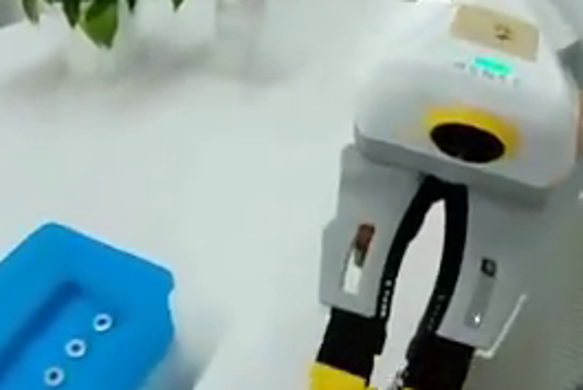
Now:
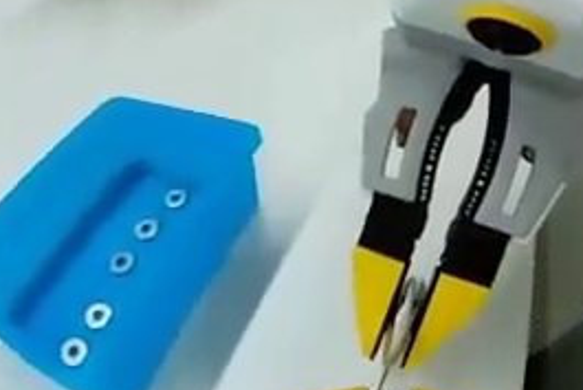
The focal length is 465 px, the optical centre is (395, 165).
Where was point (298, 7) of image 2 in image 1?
[231, 126]
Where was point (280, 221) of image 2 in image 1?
[193, 353]
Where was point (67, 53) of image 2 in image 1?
[14, 151]
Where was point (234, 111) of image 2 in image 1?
[158, 243]
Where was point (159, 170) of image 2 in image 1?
[88, 294]
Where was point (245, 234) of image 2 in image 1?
[161, 363]
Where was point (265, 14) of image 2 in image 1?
[199, 132]
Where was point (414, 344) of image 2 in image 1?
out of view
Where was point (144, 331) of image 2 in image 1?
out of view
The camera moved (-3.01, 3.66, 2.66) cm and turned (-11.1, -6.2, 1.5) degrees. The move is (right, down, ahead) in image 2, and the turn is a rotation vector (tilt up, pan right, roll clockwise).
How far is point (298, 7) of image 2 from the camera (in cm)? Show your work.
In image 1: (231, 126)
Lens distortion: too large to triangulate
Depth by eye ≈ 51.7 cm
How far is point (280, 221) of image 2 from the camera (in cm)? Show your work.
In image 1: (193, 353)
Lens distortion: too large to triangulate
Depth by eye ≈ 26.7 cm
